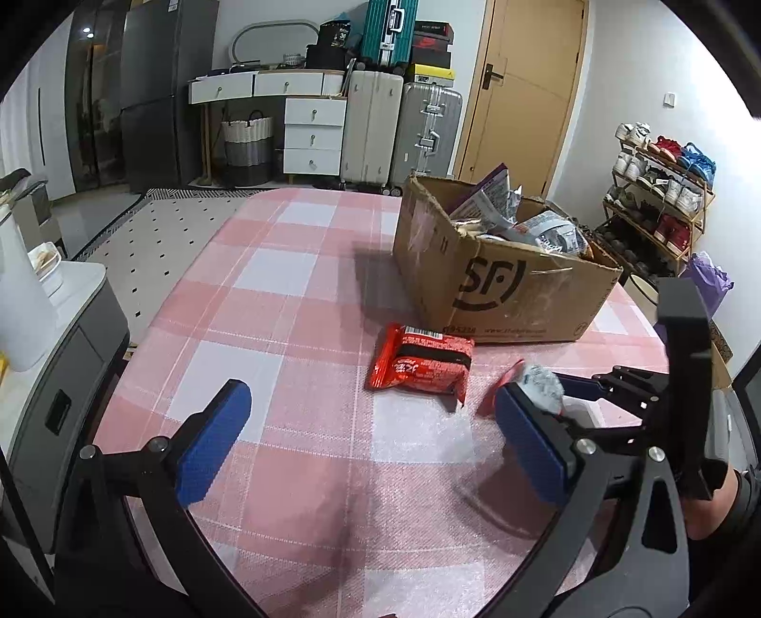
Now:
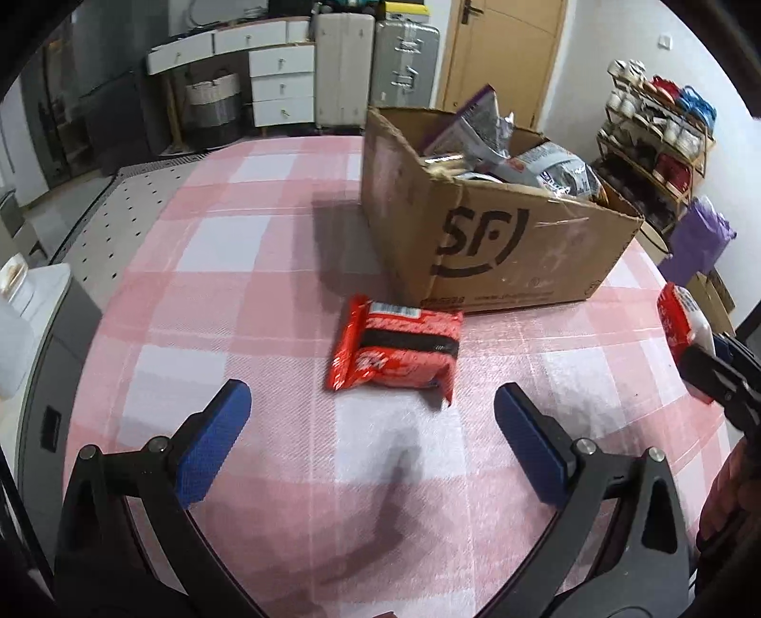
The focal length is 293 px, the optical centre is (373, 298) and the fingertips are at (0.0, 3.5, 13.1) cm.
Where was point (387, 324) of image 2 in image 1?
[418, 341]
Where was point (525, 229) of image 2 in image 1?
[523, 275]
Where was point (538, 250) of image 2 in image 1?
[532, 293]
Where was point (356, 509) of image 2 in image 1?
[386, 483]
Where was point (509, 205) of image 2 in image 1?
[511, 257]
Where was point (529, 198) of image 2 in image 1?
[525, 253]
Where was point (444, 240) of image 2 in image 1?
[465, 280]
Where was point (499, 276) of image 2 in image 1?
[503, 312]
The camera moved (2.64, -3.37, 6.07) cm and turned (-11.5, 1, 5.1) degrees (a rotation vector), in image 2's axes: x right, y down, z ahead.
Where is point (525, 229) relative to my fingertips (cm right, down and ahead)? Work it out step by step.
In image 1: (523, 275)
Lens distortion: too large to triangulate
Depth by eye ≈ 17.4 cm
Right of the camera ≈ 10.2 cm
Down from the camera ≈ -4.7 cm
From the fingertips = (right, down, depth) - fingertips = (10.2, -4.7, 17.4) - (0.0, 3.5, 13.1) = (10.2, -8.2, 4.3) cm
Would closing now pinch that exact spot? no
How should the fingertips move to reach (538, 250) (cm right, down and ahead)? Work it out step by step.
In image 1: (532, 293)
Lens distortion: too large to triangulate
Depth by eye ≈ 19.1 cm
Right of the camera ≈ 12.2 cm
Down from the camera ≈ -3.6 cm
From the fingertips = (right, down, depth) - fingertips = (12.2, -3.6, 19.1) - (0.0, 3.5, 13.1) = (12.2, -7.1, 6.0) cm
Would closing now pinch that exact spot? no
